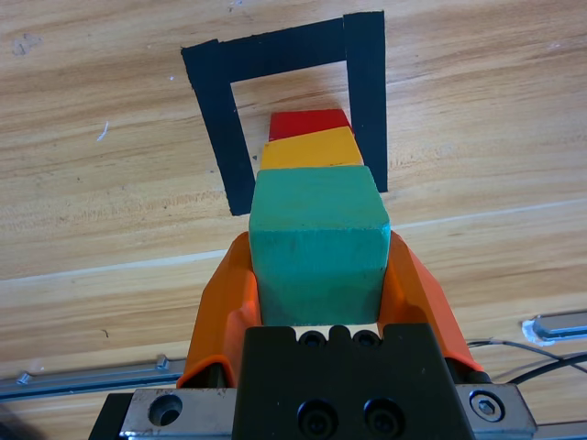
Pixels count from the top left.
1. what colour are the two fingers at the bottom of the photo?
bright orange
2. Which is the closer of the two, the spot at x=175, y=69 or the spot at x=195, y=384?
spot at x=195, y=384
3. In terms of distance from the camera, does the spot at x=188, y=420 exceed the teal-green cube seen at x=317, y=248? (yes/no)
No.
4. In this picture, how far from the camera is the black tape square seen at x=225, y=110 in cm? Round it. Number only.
20
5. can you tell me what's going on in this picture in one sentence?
a gripper with orange fingers is holding a teal-green block above a wooden surface, with yellow and red blocks just beyond it and a black tape outline around them.
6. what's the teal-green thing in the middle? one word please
block
